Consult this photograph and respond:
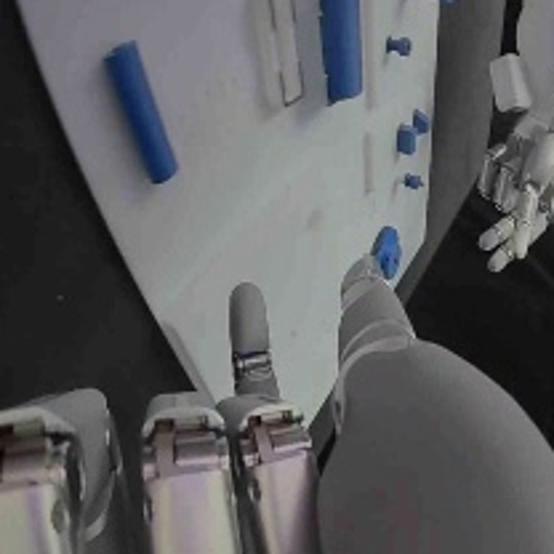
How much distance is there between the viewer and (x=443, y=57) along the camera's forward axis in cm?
39.8

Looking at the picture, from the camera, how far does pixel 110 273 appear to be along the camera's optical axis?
0.168 m

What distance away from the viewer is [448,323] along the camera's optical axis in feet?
2.592

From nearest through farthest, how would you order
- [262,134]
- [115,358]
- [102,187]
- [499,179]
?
[102,187] → [115,358] → [262,134] → [499,179]

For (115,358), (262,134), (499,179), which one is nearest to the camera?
(115,358)

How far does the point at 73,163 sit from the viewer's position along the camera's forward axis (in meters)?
0.142

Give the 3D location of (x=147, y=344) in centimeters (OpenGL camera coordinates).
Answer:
(-7.3, -2.8, -19.5)

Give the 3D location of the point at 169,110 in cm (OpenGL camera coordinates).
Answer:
(-5.3, 6.5, -16.7)

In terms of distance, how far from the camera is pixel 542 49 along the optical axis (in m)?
0.288

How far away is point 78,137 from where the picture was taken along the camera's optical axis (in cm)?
13.8

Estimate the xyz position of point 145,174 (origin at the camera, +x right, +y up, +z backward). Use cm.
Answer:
(-6.3, 4.0, -16.7)

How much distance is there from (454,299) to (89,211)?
863 millimetres

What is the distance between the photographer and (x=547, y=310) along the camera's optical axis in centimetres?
76.2

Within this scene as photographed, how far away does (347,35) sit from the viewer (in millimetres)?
201

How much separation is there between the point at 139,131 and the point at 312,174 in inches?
5.75

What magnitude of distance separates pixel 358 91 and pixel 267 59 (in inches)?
2.54

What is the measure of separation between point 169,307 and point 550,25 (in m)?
0.406

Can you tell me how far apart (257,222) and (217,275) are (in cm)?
3.9

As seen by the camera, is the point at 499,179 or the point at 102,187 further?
the point at 499,179

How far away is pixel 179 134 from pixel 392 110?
0.229 m

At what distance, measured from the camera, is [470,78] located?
1.647ft

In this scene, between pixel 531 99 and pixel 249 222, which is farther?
pixel 531 99

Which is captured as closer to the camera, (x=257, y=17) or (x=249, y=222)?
(x=257, y=17)
